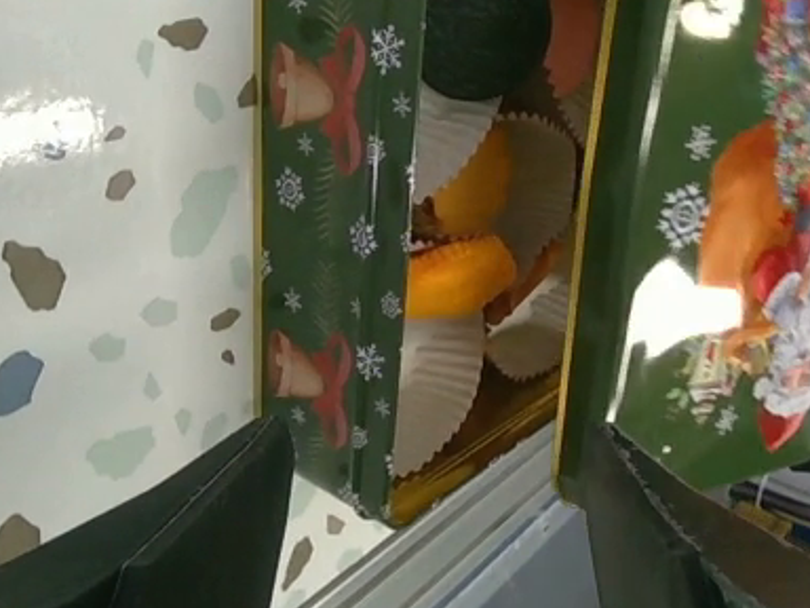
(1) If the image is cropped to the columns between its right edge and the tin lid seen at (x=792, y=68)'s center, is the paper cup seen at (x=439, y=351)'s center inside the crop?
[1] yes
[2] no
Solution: 2
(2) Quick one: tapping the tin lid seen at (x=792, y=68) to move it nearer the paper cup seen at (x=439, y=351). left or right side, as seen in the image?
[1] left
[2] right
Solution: 2
